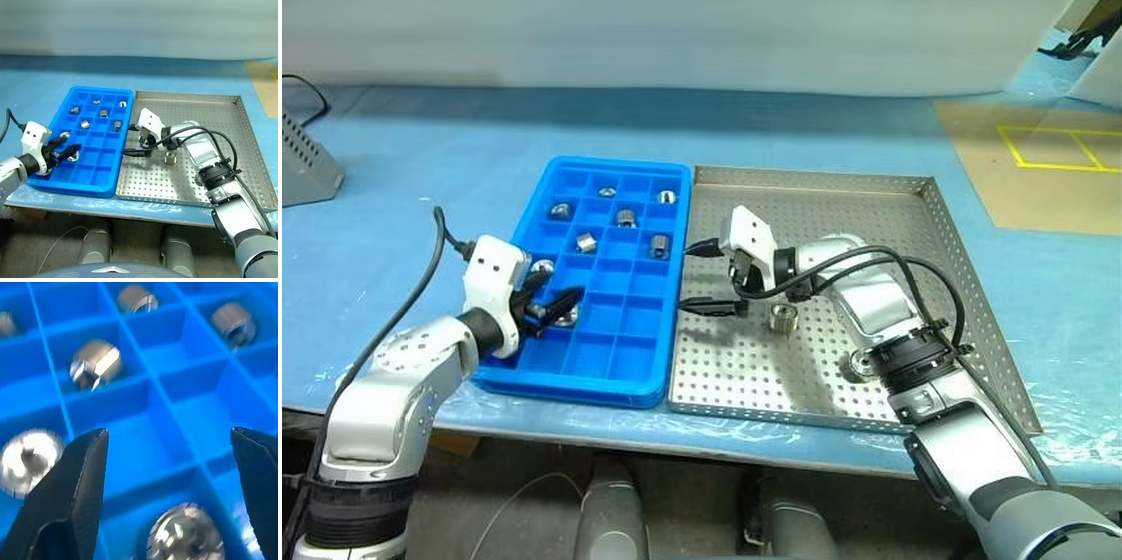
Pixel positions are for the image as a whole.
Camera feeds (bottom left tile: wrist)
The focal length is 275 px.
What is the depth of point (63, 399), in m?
0.148
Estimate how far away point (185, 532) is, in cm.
11.9
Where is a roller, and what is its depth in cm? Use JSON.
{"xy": [185, 547], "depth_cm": 11.6}
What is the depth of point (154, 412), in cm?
16.7
